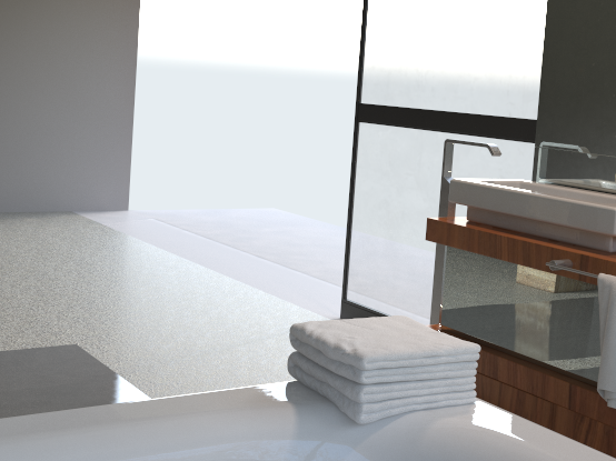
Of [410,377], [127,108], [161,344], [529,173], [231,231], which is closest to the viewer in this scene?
[410,377]

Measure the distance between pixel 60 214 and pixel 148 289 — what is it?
2642 millimetres

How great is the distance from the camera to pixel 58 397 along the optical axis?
3534mm

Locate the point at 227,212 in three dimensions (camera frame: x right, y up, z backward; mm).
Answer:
(-694, 155, -8493)

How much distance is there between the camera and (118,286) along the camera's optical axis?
5.36 m

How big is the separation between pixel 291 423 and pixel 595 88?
2019 millimetres

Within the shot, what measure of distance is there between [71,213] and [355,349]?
20.0ft

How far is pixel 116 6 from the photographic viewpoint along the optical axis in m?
7.84

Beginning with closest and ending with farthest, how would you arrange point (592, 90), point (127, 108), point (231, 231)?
point (592, 90)
point (231, 231)
point (127, 108)

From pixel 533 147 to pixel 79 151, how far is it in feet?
12.1

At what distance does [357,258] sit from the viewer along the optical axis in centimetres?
1146

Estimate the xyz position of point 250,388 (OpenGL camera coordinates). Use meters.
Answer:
(-0.12, -0.34, -2.16)

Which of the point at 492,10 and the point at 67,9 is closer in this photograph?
the point at 492,10

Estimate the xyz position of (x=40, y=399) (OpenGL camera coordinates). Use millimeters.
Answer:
(-934, -587, -3498)

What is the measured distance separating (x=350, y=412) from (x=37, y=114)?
6162 mm

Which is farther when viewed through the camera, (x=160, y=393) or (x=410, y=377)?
(x=160, y=393)

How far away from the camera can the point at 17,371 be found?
3.78 meters

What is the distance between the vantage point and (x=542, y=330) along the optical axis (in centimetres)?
322

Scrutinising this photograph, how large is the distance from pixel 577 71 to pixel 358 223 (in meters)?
4.03

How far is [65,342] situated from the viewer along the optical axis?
13.8 ft

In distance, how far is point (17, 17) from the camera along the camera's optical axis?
742 centimetres

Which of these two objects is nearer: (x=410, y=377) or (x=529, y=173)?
(x=410, y=377)

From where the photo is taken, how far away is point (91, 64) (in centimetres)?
781
